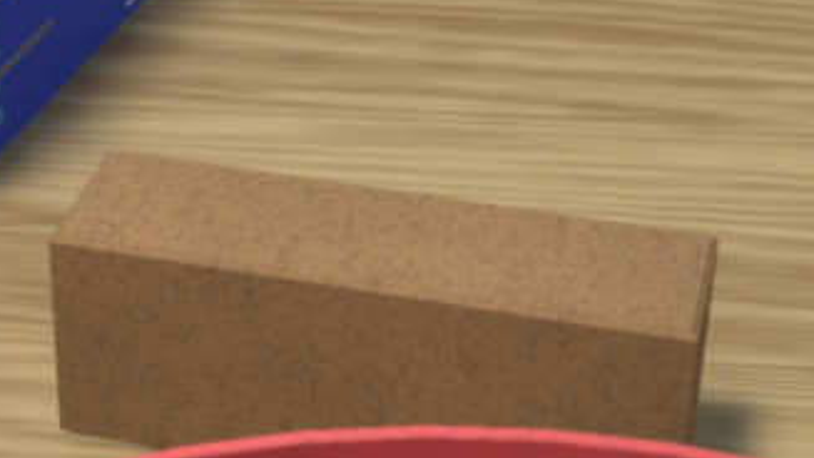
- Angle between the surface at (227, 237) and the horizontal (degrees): 0
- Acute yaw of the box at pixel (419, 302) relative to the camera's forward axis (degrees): 79
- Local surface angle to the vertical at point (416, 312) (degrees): 1
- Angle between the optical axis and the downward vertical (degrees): 58
